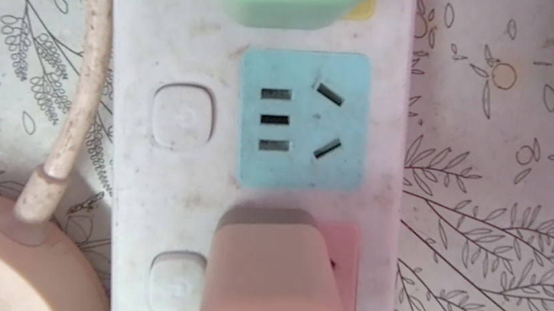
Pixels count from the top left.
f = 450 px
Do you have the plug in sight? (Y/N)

Y

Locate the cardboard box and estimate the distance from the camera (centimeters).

This photo doesn't show any cardboard box.

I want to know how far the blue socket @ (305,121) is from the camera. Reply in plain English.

Maybe 11.8 centimetres.

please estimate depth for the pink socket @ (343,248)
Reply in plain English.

Maybe 12.2 centimetres.

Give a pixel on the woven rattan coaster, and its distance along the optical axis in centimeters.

I can't spot any woven rattan coaster.

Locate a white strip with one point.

(394,132)

